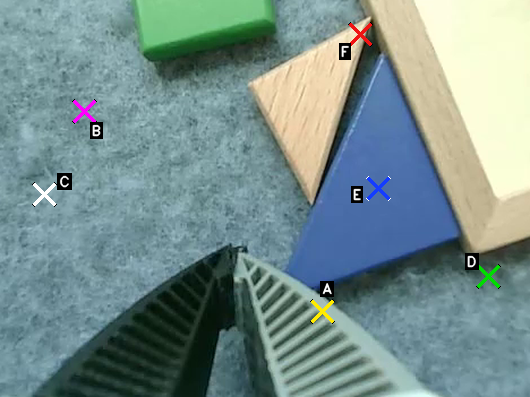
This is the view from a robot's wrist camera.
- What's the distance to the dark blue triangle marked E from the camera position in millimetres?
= 121
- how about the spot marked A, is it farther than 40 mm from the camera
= yes
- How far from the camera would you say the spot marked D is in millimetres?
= 127
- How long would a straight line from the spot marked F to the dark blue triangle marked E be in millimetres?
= 38
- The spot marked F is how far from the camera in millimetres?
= 124
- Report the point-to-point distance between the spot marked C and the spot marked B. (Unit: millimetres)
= 25
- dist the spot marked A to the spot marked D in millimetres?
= 52
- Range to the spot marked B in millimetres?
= 138
